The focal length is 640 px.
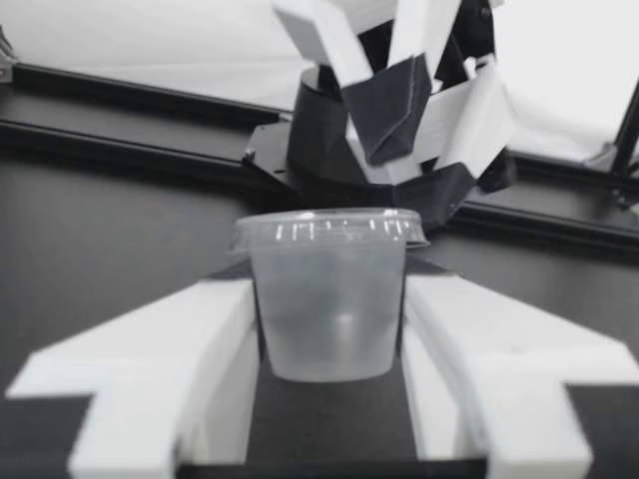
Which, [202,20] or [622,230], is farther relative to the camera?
[202,20]

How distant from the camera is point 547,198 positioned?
0.670 meters

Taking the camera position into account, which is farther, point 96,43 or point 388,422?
point 96,43

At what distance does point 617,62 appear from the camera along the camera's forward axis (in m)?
0.800

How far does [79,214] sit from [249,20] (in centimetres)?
47.1

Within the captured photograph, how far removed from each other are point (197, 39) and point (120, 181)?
1.236ft

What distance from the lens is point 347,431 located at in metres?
0.339

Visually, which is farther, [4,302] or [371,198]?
[371,198]

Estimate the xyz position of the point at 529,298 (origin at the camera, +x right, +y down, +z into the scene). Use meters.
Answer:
(0.145, 0.048, 0.486)

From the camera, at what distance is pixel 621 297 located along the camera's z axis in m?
0.510

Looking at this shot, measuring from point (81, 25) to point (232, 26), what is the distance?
0.624ft

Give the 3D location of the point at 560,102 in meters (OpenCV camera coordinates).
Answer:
(0.292, -0.177, 0.841)

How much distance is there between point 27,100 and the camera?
669 millimetres

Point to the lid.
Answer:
[328,228]

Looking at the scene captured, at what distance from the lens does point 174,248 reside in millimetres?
466

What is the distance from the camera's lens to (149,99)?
0.710 m

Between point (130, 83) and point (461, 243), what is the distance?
0.424 metres

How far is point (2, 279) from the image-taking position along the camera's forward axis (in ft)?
1.313
